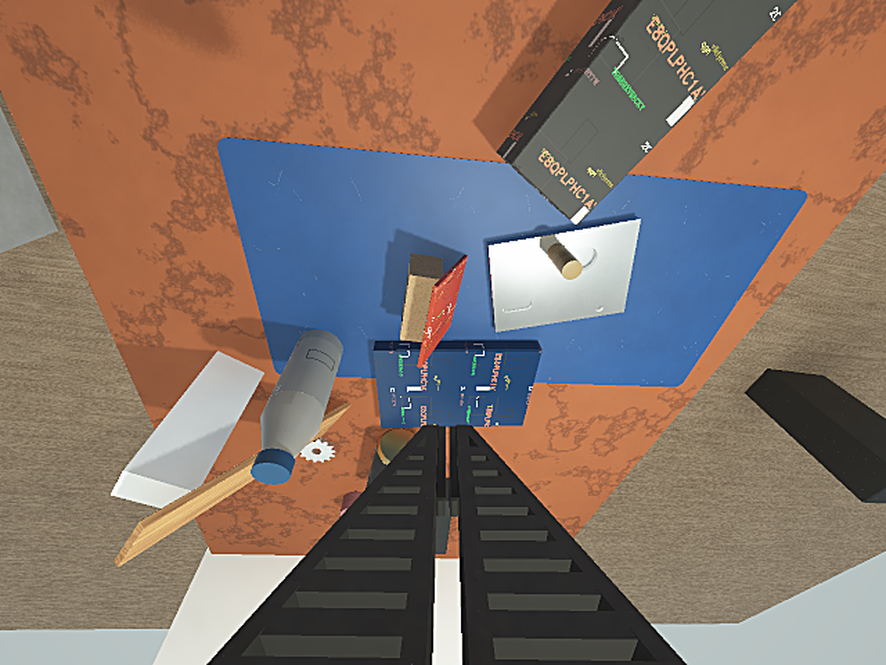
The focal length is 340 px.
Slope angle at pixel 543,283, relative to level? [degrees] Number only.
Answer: 0
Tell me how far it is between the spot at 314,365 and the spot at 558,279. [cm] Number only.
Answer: 26.6
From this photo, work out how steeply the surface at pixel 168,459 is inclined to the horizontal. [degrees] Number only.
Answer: 90
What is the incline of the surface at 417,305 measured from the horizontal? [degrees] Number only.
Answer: 0
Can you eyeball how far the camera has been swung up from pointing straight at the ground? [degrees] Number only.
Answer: 35
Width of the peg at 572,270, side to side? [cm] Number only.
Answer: 1.9
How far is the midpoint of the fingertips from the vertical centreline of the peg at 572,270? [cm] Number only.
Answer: 13.3
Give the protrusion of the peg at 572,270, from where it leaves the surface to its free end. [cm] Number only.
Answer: 4.3
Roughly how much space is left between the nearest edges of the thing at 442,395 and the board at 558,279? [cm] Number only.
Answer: 1.9
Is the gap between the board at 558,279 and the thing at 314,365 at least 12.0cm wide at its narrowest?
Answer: Yes.
